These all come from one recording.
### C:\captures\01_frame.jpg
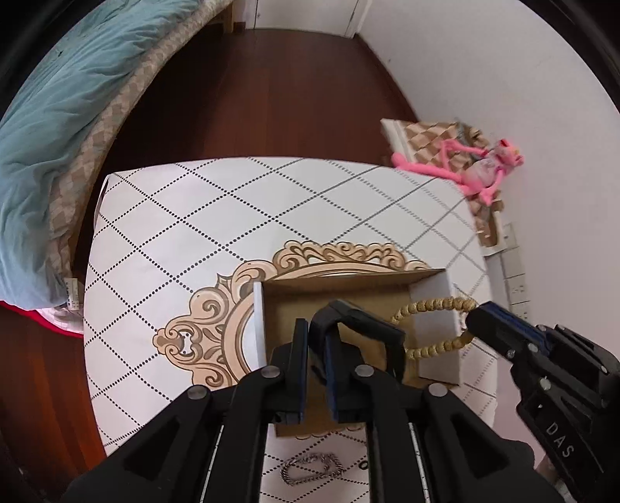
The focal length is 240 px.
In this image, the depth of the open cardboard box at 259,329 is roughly 15.6 centimeters.
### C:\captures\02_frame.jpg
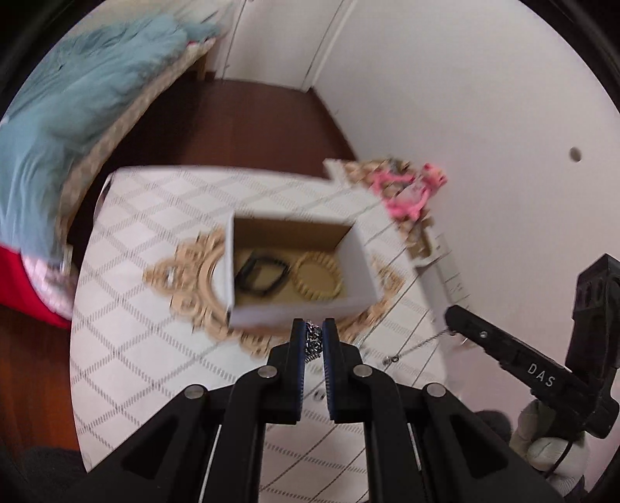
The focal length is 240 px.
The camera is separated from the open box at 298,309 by 24.6 centimeters.
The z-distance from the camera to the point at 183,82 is 139.5 centimeters.
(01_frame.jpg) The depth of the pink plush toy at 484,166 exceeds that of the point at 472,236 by 24.1 centimeters.
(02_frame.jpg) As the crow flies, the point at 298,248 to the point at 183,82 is 217.2 centimeters.
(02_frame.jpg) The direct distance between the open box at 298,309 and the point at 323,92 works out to 216.9 centimeters.
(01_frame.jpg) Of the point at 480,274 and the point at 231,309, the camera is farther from the point at 480,274.
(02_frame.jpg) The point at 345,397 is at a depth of 7.0 centimeters.
